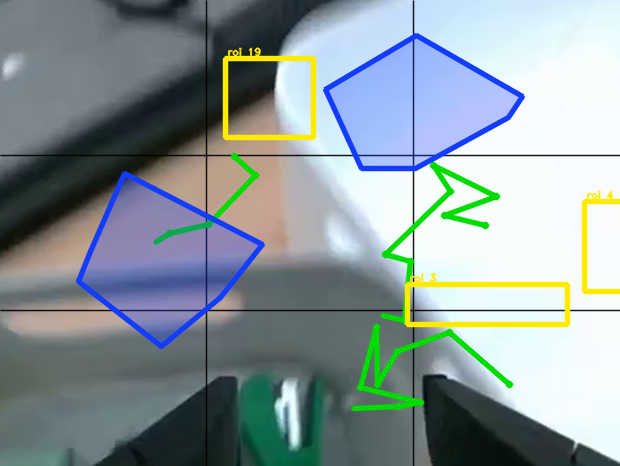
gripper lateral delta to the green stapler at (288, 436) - Left 0.7cm.
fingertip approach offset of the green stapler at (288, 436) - 4.8cm.
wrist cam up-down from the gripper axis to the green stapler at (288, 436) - Down 4.3cm.
